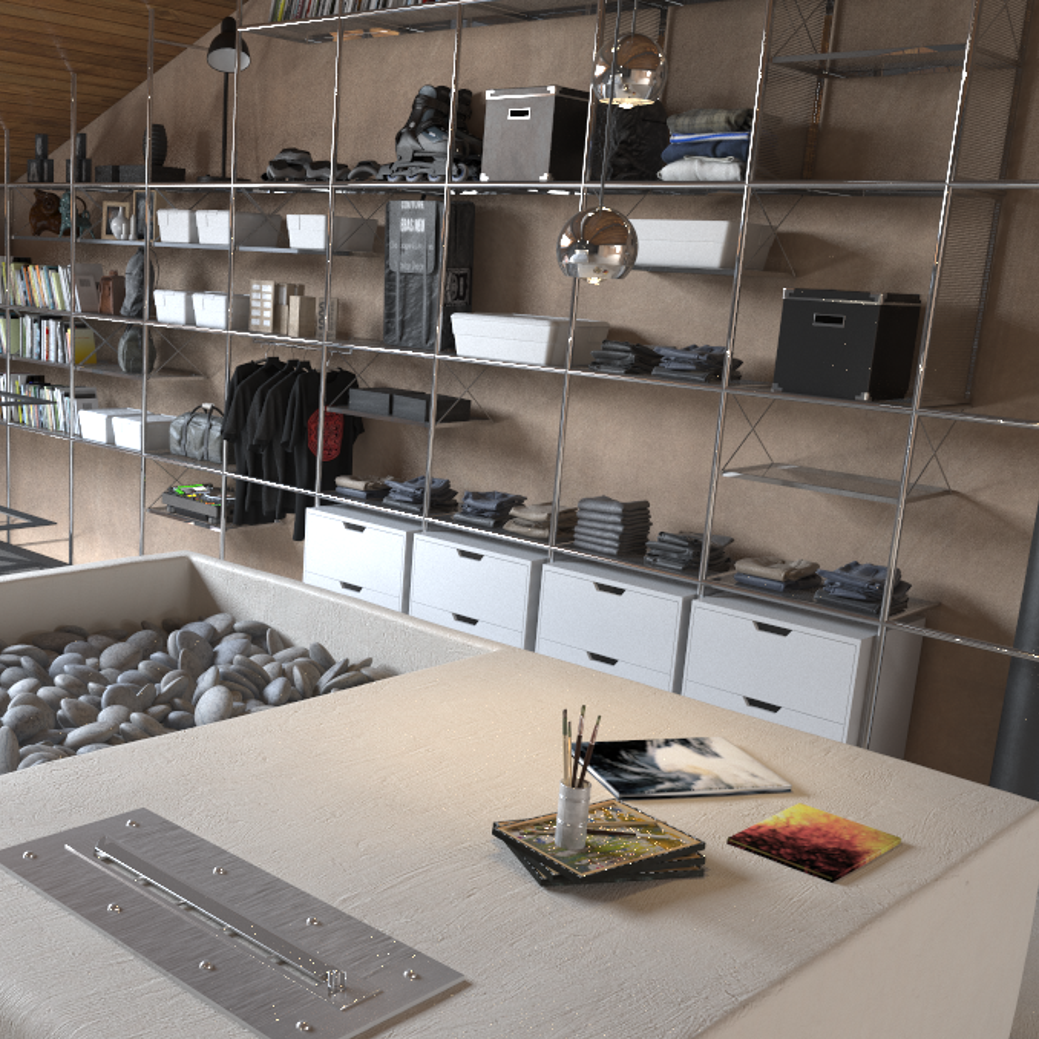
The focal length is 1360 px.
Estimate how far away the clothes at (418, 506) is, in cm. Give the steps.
Edges: (382, 501), (457, 508)
Real size ≈ 28.4 cm
Size in the image = sqrt((457 - 382)^2 + (508 - 501)^2) = 75 px
Distance from the camera = focal length * real size / size in the image = 1360 * 28.4 / 75 = 515.0 cm
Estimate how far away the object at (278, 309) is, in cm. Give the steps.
Edges: (278, 282), (278, 335)
Real size ≈ 21.6 cm
Size in the image = 335 - 282 = 53 px
Distance from the camera = focal length * real size / size in the image = 1360 * 21.6 / 53 = 554.3 cm
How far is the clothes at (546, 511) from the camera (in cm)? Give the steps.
Edges: (510, 511), (576, 513)
Real size ≈ 22.7 cm
Size in the image = sqrt((576 - 510)^2 + (513 - 511)^2) = 66 px
Distance from the camera = focal length * real size / size in the image = 1360 * 22.7 / 66 = 467.8 cm
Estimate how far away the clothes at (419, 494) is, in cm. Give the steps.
Edges: (384, 498), (457, 499)
Real size ≈ 27.3 cm
Size in the image = sqrt((457 - 384)^2 + (499 - 498)^2) = 73 px
Distance from the camera = focal length * real size / size in the image = 1360 * 27.3 / 73 = 508.6 cm
